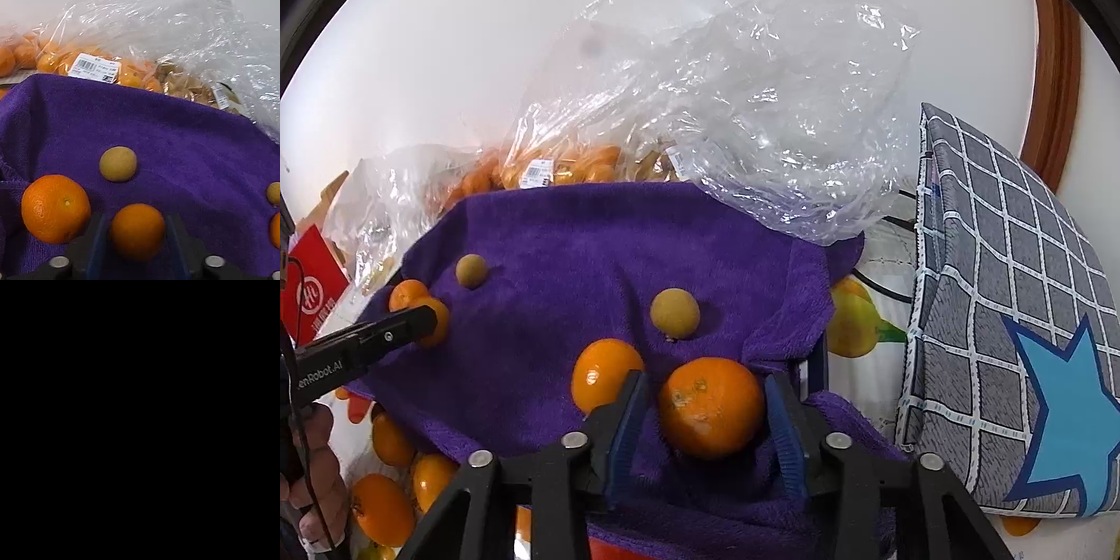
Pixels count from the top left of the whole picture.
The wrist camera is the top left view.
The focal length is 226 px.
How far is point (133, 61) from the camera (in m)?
0.267
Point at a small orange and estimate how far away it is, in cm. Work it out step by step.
Location: (137, 232)
Edge pixels: (130, 258), (143, 203)
Size in pixels = √((143 - 130)² + (258 - 203)²) = 57 px
Actual size ≈ 3.1 cm
Depth = focal length × actual size / size in pixels = 226 × 3.1 / 57 = 12.3 cm
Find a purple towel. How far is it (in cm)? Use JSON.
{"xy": [177, 142], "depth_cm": 23.2}
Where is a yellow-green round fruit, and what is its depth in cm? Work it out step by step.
Location: (118, 163)
Edge pixels: (99, 164), (137, 164)
Size in pixels = 137 - 99 = 38 px
Actual size ≈ 2.8 cm
Depth = focal length × actual size / size in pixels = 226 × 2.8 / 38 = 16.7 cm
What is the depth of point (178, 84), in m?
0.286
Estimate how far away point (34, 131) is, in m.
0.168
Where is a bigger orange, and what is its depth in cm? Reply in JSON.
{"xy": [55, 208], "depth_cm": 11.0}
